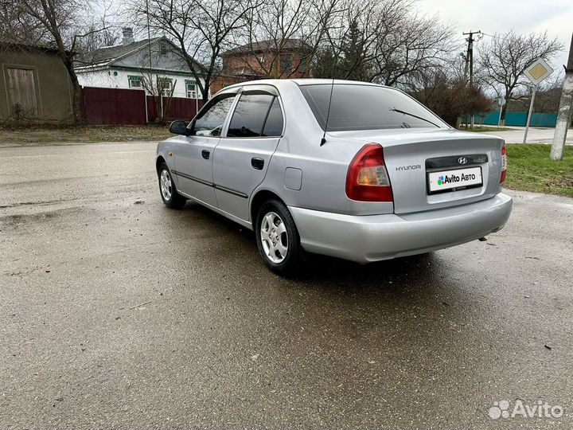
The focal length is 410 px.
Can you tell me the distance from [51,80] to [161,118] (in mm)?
6385

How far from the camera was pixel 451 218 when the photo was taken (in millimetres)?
2945

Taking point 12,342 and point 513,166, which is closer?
point 12,342

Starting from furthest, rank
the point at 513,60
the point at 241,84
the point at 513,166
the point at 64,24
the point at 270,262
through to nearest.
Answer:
the point at 513,60 > the point at 64,24 > the point at 513,166 > the point at 241,84 > the point at 270,262

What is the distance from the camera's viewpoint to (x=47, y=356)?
7.77 ft

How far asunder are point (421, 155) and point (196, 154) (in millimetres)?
2637

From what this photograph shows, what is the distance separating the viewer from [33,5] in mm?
17391

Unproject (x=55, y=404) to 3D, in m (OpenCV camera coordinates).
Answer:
(-1.11, 0.91, 2.00)

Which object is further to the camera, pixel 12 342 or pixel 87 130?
pixel 87 130

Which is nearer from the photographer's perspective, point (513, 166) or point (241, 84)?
point (241, 84)

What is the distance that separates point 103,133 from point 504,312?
780 inches

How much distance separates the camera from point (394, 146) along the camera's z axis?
2748 mm

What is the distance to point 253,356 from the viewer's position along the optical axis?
94.9 inches

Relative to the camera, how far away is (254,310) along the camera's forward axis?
9.67ft

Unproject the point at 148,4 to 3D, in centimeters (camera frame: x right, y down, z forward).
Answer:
(-760, -1158, 2280)

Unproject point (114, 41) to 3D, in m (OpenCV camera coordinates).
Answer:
(-9.82, -9.87, 23.61)

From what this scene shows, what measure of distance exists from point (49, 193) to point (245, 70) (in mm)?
25164

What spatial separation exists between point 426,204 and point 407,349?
1.00 metres

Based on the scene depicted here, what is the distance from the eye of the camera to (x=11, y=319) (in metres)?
2.75

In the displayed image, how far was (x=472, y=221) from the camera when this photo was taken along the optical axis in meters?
3.05

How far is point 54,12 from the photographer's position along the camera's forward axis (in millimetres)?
18016

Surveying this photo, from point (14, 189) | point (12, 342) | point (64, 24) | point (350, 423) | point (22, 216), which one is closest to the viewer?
point (350, 423)

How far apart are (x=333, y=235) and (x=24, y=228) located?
12.5ft
